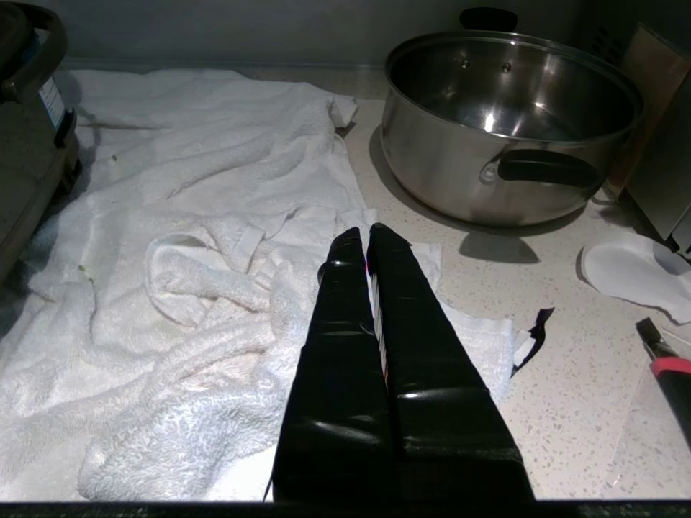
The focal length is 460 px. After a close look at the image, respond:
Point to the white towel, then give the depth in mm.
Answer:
(196,216), 428 mm

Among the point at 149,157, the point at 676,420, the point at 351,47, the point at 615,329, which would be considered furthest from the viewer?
the point at 351,47

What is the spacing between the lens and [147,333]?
342 mm

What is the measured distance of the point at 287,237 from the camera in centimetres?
40.7

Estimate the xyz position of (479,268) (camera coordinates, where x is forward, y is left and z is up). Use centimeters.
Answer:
(41.1, -11.6, -0.8)

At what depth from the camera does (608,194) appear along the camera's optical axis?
49.5 centimetres

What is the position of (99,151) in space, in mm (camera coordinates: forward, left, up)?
(496, 267, 117)

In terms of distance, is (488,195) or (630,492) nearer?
(630,492)

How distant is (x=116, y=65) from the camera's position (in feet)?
2.055

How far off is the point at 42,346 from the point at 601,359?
0.411m

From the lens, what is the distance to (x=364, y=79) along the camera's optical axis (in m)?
0.637

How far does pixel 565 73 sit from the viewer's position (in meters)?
0.502

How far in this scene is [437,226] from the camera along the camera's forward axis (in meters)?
0.448

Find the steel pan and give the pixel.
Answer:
[505, 129]

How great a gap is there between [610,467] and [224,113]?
506mm

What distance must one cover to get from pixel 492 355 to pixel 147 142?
1.371 ft

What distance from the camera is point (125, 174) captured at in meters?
0.467

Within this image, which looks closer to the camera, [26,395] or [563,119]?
[26,395]

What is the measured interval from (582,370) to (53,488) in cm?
35.5
